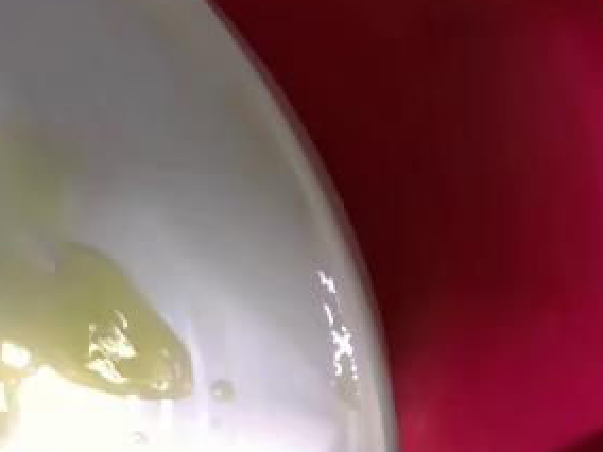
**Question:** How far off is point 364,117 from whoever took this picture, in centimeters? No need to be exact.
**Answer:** 10

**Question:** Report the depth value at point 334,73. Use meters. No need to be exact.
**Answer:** 0.10

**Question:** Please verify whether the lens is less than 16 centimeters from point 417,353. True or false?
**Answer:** True.

